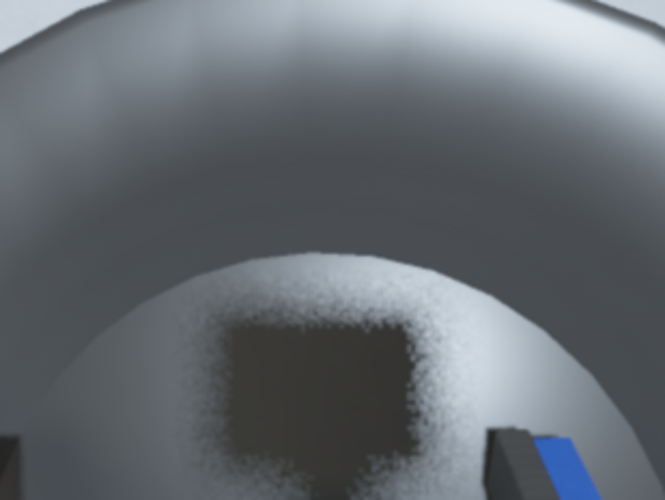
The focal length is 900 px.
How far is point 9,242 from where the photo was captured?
0.17 metres

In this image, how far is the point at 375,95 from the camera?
16.3cm

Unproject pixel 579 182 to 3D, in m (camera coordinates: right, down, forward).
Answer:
(0.042, -0.011, 0.161)

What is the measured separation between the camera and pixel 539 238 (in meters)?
0.17

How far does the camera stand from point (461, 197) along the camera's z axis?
0.544ft

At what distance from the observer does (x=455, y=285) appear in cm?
16.9

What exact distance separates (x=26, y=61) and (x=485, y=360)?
3.85 inches

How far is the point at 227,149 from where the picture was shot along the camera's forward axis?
16.6 cm

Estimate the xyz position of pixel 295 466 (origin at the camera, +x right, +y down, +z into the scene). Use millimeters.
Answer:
(-7, 40, 166)

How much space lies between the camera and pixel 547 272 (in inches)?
6.50

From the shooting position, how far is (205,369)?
0.554 feet
